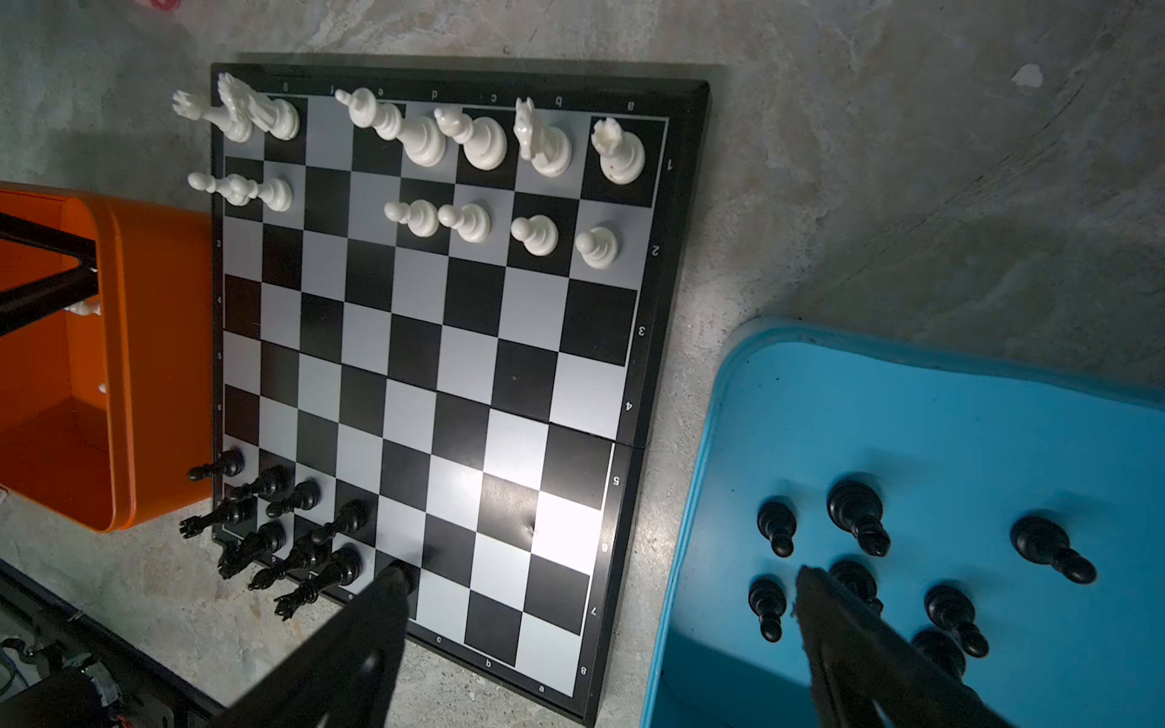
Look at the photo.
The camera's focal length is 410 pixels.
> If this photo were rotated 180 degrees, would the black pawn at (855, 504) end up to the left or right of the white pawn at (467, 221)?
left
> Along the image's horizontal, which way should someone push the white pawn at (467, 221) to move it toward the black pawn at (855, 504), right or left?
right
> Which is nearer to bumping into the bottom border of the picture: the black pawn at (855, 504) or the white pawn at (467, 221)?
the black pawn
